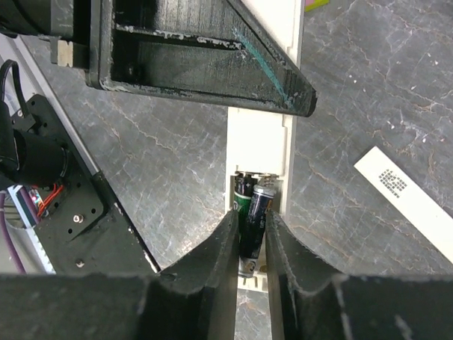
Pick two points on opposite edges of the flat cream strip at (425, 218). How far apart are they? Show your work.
True size ≈ 2.8 cm
Opposite edges: (416, 228), (438, 205)
Size in pixels = √((438 − 416)² + (228 − 205)²) = 32 px
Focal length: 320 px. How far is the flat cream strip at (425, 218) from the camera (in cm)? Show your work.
Distance = focal length × true size / size in pixels = 320 × 2.8 / 32 = 28.0 cm
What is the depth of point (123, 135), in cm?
39.4
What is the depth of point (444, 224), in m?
0.291
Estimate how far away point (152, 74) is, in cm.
13.6
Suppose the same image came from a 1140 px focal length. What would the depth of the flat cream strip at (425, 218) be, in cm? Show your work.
Distance = focal length × true size / size in pixels = 1140 × 2.8 / 32 = 99.8 cm
